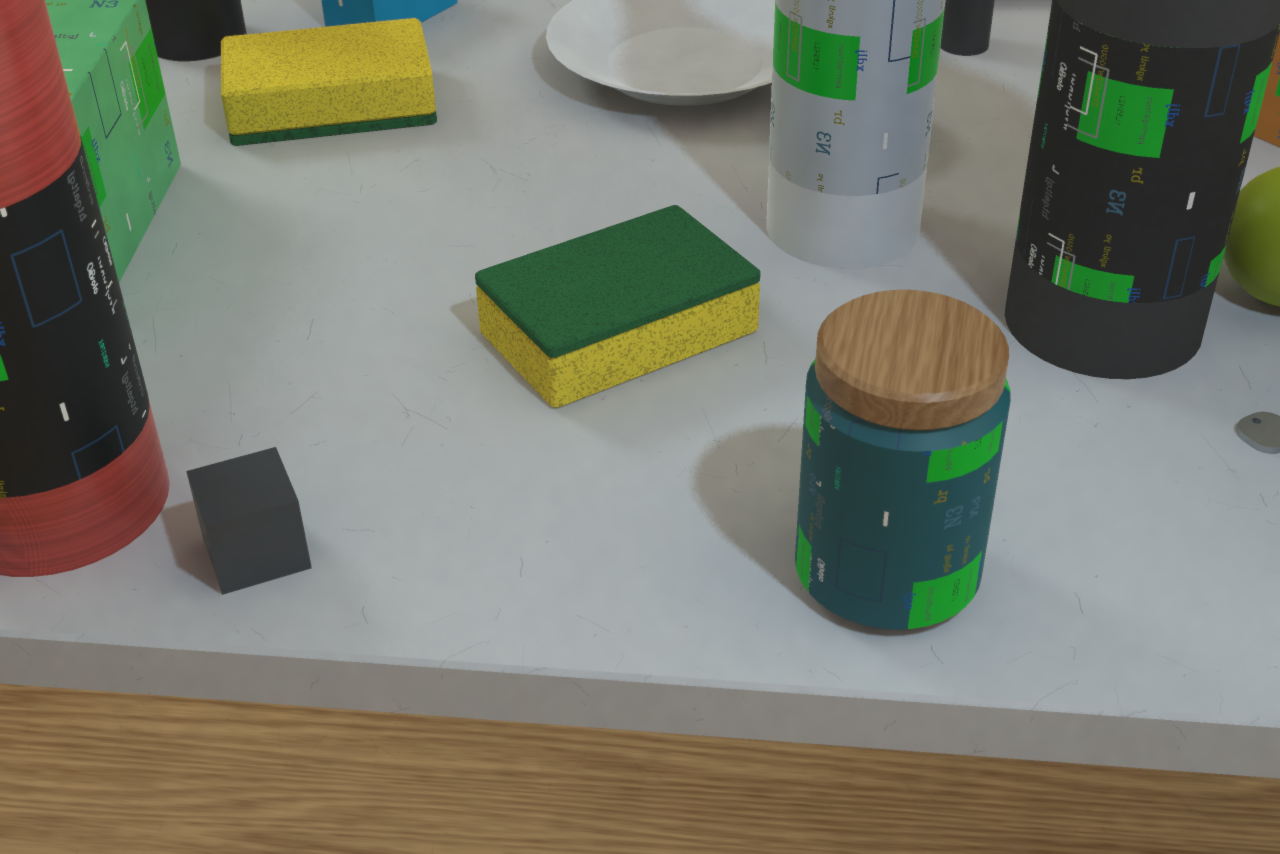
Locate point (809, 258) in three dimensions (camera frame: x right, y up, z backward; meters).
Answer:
(0.082, 0.081, -0.771)

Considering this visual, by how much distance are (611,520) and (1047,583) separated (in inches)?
6.61

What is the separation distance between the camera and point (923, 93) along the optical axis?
725mm

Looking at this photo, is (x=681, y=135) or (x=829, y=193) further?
(x=681, y=135)

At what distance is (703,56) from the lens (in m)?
0.940

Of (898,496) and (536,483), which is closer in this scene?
(898,496)

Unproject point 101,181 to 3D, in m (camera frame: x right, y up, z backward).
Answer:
(-0.250, 0.114, -0.742)

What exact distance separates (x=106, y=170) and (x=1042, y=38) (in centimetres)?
54.7

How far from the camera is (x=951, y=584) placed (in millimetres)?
565

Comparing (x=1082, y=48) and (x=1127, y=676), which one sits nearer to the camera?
(x=1127, y=676)

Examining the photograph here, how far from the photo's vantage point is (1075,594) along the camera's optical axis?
1.948 feet

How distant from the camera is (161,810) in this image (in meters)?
1.645

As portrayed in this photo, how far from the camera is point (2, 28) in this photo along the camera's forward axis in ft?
1.629

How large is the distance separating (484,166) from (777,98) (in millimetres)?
183

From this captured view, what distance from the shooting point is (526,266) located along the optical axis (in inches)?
28.06

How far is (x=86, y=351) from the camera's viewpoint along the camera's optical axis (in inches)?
22.46

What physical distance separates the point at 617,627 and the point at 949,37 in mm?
506
